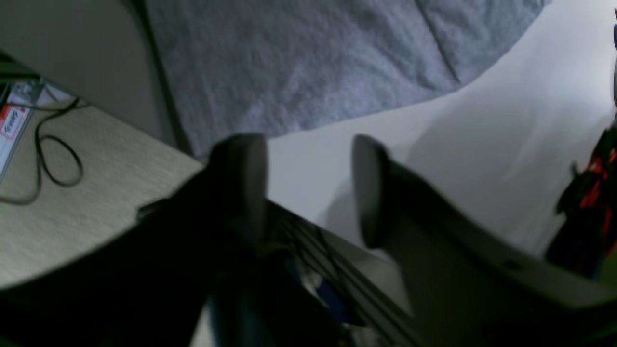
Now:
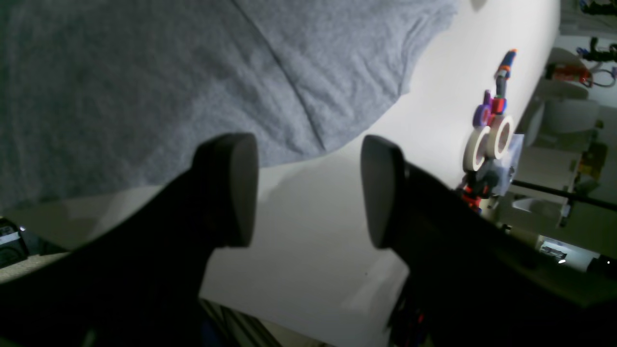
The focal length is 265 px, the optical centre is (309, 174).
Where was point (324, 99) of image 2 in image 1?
[456, 21]
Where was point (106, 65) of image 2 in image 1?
[263, 16]
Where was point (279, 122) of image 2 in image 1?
[410, 54]
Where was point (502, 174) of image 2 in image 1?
out of view
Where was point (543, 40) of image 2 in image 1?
out of view
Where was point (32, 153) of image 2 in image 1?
[221, 104]
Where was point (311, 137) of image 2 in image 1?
[443, 69]
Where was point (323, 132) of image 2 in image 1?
[457, 62]
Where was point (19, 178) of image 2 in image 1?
[215, 125]
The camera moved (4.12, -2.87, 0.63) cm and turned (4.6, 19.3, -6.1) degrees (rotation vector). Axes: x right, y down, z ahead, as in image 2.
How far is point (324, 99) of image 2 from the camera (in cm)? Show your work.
Same point in image 1: (456, 21)
Lens distortion: small
Without the rotation = (456, 21) rotated by (-4.6, -19.3, 6.1) degrees = (363, 73)
Shift in x = 363 − 324 = 39 px
Pixels from centre = 363 − 309 = 54 px
Depth = (focal length × move right − pixels from centre × move ahead) ÷ shift = (265 × 4.12 − 54 × 0.63) ÷ 39 = (1091.8 − 34.02) ÷ 39 = 1057.78 ÷ 39 = 27.1 cm
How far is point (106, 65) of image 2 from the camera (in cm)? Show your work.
Same point in image 1: (263, 16)
Lens distortion: small
Without the rotation = (263, 16) rotated by (-4.6, -19.3, 6.1) degrees = (184, 19)
Shift in x = 184 − 106 = 78 px
Pixels from centre = 184 − 309 = -125 px
Depth = (focal length × move right − pixels from centre × move ahead) ÷ shift = (265 × 4.12 − (-125) × 0.63) ÷ 78 = (1091.8 − (-78.75)) ÷ 78 = 1170.55 ÷ 78 = 15.0 cm
